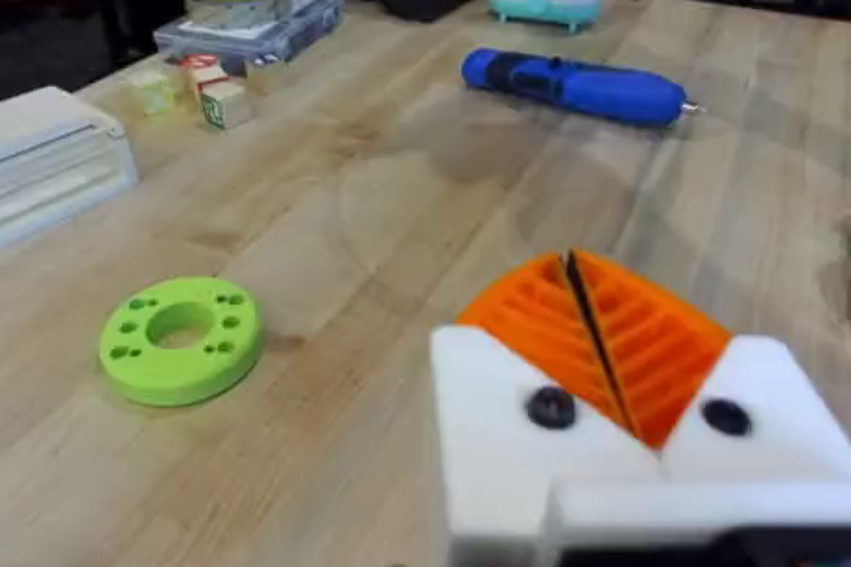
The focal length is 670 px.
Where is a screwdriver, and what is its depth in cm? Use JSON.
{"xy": [628, 96], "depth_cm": 57.8}
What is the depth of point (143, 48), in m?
2.715
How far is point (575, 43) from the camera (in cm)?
75.8
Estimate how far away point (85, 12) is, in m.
3.462
